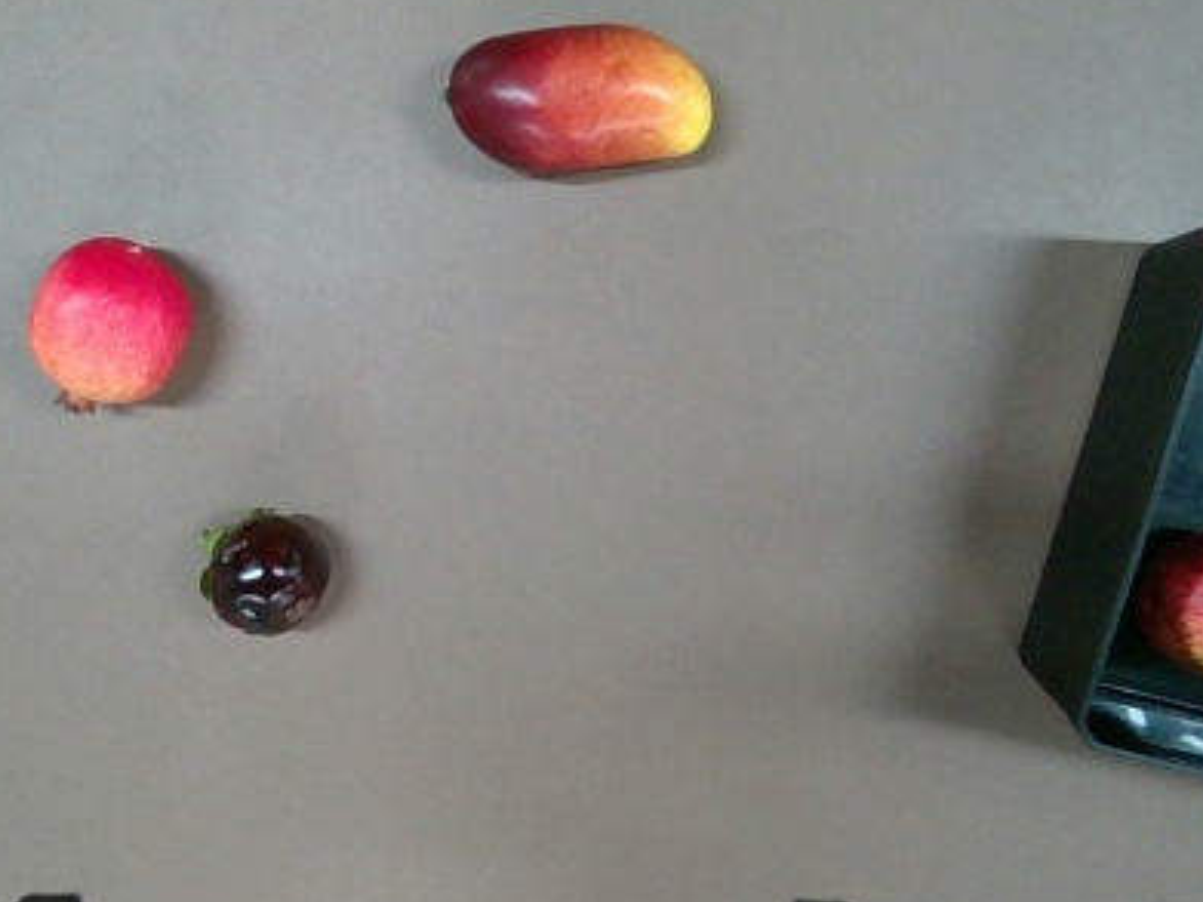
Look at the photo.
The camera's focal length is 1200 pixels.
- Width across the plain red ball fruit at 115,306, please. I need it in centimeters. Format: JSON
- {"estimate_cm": 7.7}
